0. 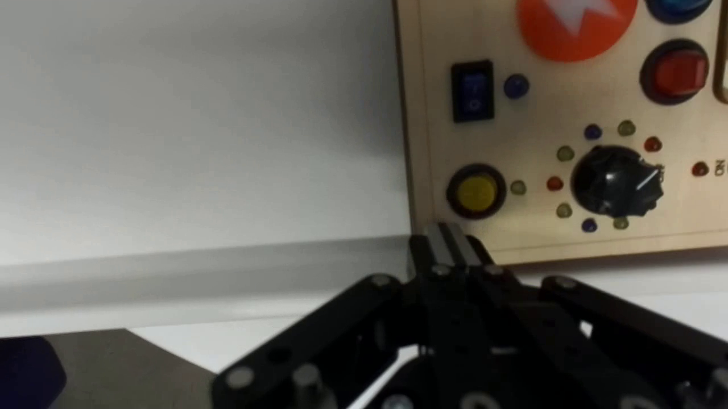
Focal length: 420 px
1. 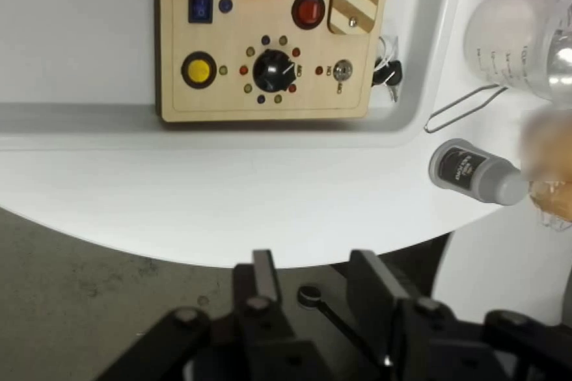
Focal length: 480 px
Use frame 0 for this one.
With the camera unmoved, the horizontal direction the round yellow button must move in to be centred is left.
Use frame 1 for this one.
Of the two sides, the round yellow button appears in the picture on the left.
